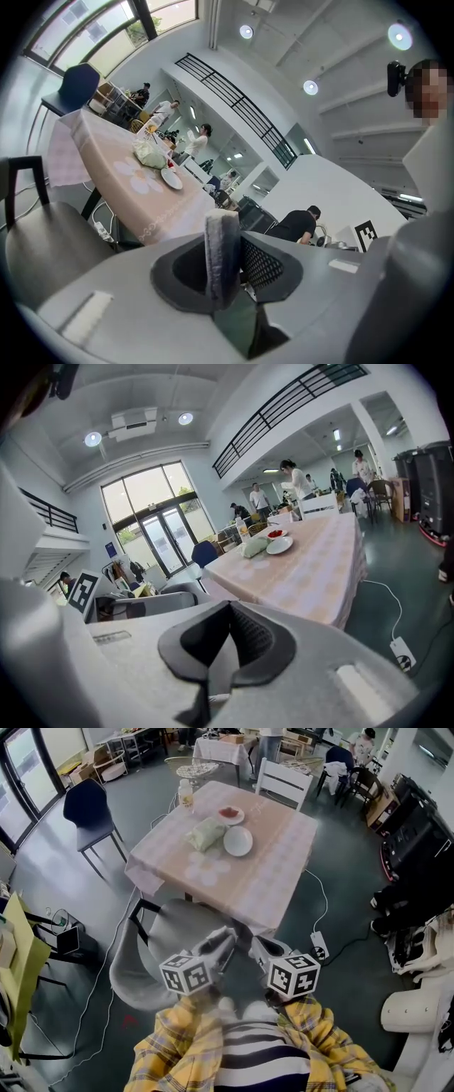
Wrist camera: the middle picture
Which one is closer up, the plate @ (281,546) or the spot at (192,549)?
The plate @ (281,546).
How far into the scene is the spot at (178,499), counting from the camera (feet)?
13.0 feet.
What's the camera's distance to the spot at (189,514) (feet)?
13.7 feet.
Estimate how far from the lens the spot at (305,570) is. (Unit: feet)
0.9 feet.
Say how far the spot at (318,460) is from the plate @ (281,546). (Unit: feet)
18.4 feet.
